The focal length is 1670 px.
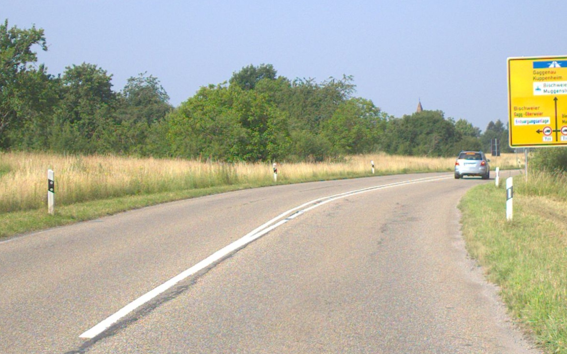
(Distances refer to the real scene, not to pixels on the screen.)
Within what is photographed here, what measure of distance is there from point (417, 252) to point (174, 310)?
1074 cm

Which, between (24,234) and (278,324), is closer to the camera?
(278,324)

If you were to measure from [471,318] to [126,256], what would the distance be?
898 cm

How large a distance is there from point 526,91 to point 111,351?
170 feet

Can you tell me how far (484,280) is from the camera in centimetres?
2113

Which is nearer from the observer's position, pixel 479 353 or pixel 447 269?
pixel 479 353

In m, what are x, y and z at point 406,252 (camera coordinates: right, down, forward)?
(1.98, 1.21, 26.85)

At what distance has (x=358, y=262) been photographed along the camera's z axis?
24.2 meters

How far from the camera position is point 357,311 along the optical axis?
17.2 m

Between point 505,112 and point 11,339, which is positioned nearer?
point 11,339

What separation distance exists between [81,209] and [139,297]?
21.4 meters

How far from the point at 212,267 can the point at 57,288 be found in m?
4.14

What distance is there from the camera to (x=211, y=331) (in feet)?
48.9

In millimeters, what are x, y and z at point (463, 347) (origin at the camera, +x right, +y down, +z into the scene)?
(1530, 1442, 14211)

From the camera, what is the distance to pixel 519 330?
15.4 metres

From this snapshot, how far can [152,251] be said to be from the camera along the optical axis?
25.7 metres

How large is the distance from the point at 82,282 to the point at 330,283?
299 cm

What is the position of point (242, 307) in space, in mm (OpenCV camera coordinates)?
(-420, 1337, 17139)

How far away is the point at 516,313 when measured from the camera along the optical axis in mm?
16784

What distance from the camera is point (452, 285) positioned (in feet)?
66.3

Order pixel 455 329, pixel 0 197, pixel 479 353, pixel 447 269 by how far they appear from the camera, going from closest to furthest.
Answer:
pixel 479 353 → pixel 455 329 → pixel 447 269 → pixel 0 197

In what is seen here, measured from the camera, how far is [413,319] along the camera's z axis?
16525mm

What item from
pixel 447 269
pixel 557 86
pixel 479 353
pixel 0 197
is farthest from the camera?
pixel 557 86
